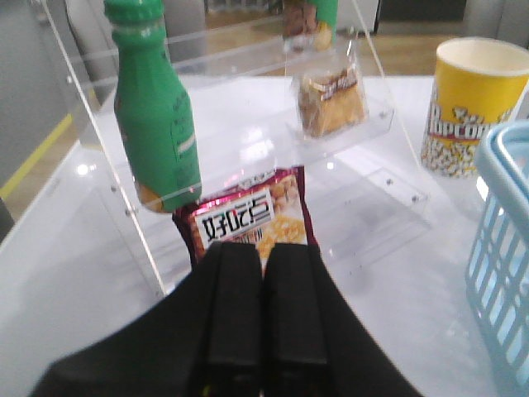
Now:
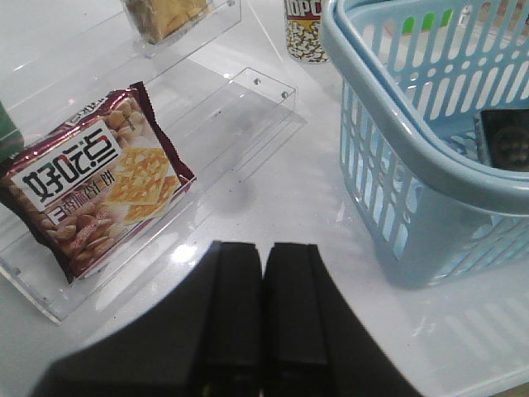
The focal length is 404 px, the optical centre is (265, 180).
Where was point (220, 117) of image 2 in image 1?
[349, 206]
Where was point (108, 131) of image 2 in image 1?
[270, 199]
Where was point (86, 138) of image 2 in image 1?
[253, 200]
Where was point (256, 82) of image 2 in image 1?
[389, 183]
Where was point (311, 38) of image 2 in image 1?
[448, 155]
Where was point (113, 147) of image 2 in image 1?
[269, 211]
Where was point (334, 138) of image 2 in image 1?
[459, 250]
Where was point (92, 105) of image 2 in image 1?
[261, 176]
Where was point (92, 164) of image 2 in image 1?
[251, 221]
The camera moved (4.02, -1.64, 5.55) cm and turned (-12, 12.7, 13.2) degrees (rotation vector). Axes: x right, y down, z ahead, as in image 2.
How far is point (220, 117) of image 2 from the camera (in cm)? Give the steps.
Same point in image 1: (349, 206)
Lens distortion: small
With the camera's turn undone = (349, 206) rotated by (12, -12.7, -13.2) degrees = (253, 112)
Shift in x = 253 - 220 = 33 px
Pixels from centre = 253 - 265 = -12 px
Depth = (focal length * move right - pixels from centre * move ahead) / shift = (404 * 4.02 - (-12) * 5.55) / 33 = (1624.08 - (-66.6)) / 33 = 1690.68 / 33 = 51.2 cm
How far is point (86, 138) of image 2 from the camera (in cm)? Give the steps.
Same point in image 1: (253, 200)
Lens distortion: small
With the camera's turn undone = (253, 200) rotated by (12, -12.7, -13.2) degrees = (156, 128)
Shift in x = 156 - 86 = 70 px
Pixels from centre = 156 - 265 = -109 px
Depth = (focal length * move right - pixels from centre * move ahead) / shift = (404 * 4.02 - (-109) * 5.55) / 70 = (1624.08 - (-604.95)) / 70 = 2229.03 / 70 = 31.8 cm
